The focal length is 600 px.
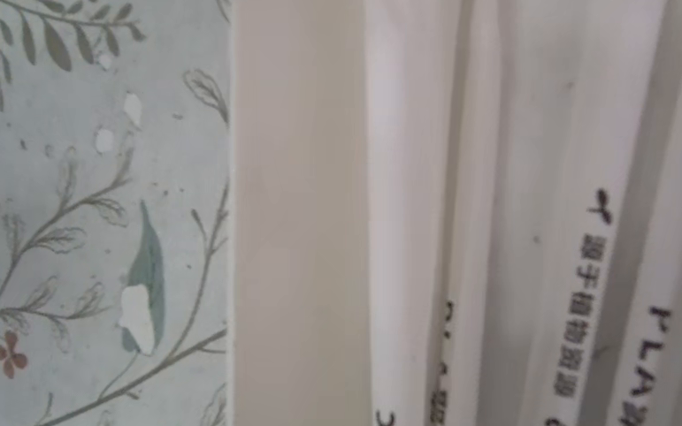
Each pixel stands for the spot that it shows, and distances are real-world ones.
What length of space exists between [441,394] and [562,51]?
6.2 cm

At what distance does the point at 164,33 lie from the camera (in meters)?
0.154

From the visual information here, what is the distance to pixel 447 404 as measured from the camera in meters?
0.107

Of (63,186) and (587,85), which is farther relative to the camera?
(63,186)

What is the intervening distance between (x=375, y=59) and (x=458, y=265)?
0.037m

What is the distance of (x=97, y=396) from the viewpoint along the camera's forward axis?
0.536 ft

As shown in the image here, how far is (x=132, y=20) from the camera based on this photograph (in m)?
0.157

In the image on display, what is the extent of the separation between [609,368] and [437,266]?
0.035 m

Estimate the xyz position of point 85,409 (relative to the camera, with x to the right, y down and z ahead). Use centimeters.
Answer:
(-6.9, 5.1, 16.5)

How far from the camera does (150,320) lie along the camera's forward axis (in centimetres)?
15.7

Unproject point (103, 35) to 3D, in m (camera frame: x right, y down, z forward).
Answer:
(-0.059, -0.041, 0.161)

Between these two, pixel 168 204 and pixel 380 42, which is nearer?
pixel 380 42

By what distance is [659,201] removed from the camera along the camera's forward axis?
0.097 metres

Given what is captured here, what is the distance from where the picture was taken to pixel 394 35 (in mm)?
105

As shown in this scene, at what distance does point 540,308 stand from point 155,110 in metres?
0.104

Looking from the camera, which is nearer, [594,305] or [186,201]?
[594,305]

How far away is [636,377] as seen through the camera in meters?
0.098

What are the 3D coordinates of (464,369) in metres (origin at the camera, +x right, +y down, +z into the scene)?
(0.023, 0.027, 0.106)

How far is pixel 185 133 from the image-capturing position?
151mm

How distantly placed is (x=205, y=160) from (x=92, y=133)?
0.117 feet

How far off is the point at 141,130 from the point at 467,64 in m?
0.088
